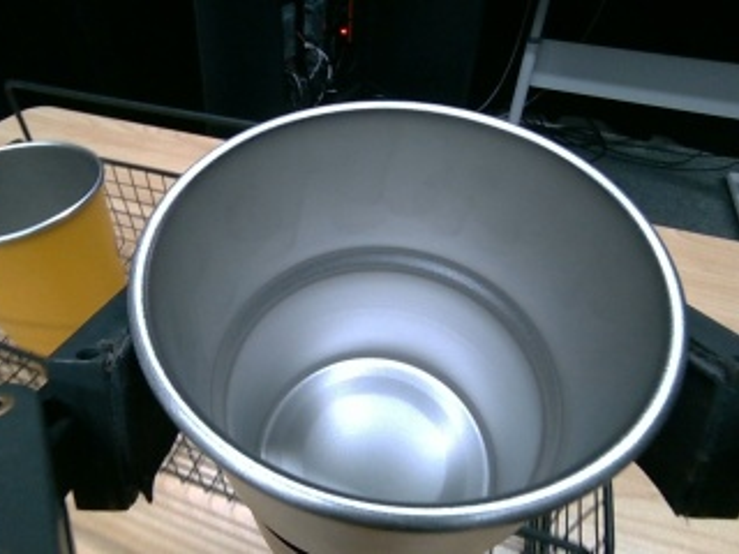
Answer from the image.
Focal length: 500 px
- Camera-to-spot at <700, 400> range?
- 0.069 meters
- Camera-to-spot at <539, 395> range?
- 0.096 meters
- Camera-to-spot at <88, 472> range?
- 0.067 meters
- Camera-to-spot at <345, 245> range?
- 0.106 meters
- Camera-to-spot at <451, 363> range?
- 0.118 meters
